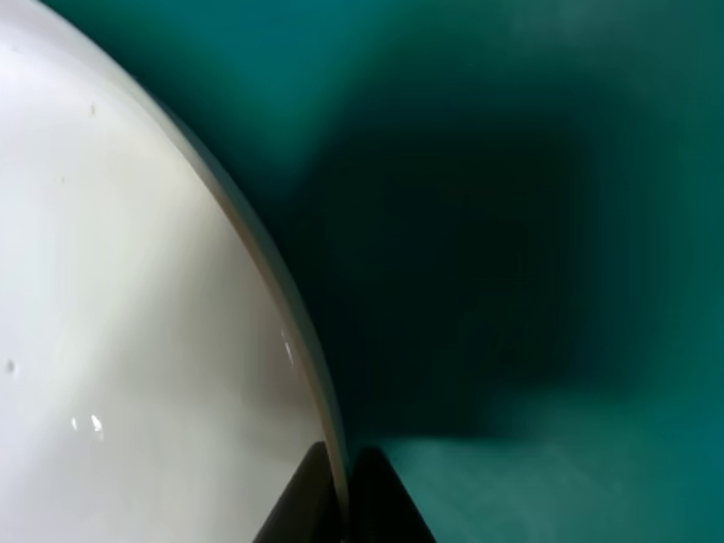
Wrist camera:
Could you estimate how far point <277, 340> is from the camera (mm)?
Roughly 106 mm from the viewpoint.
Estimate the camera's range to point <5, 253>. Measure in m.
I'd say 0.12 m.
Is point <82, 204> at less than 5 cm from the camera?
No
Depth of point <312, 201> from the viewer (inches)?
The camera is 4 in from point <312, 201>.
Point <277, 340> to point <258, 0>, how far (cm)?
6 cm
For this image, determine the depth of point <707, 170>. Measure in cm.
The depth is 9 cm.
